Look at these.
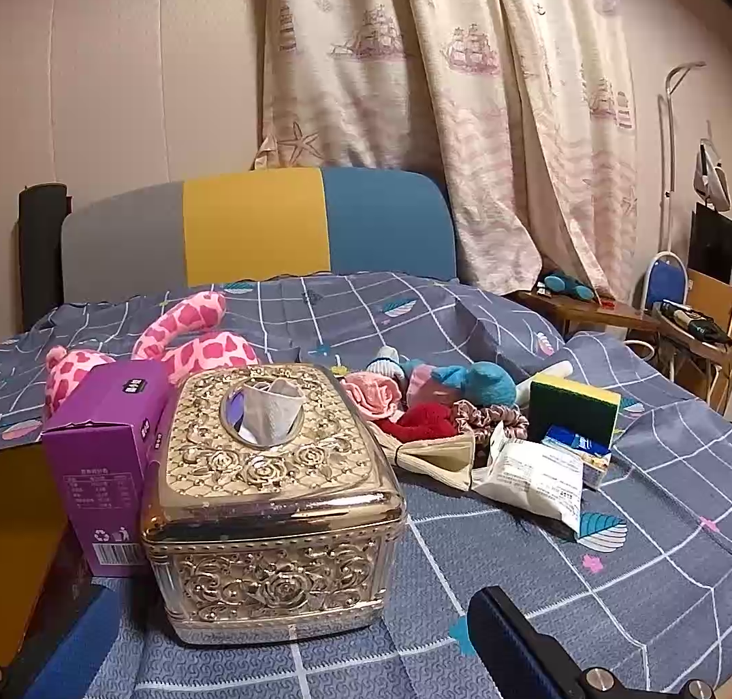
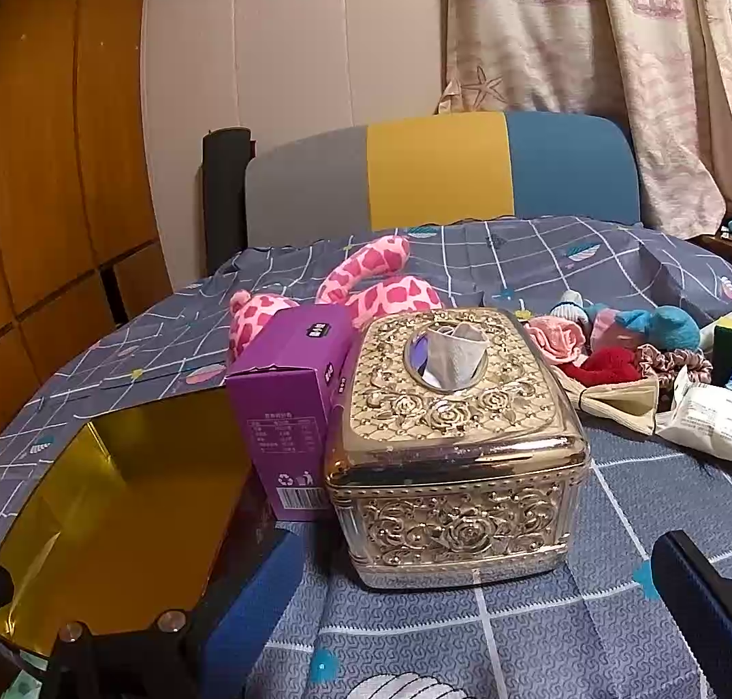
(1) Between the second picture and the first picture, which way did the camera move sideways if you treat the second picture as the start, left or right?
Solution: right
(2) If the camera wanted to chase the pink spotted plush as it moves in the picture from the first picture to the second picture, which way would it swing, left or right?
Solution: right
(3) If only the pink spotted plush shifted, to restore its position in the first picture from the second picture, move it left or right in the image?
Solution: left
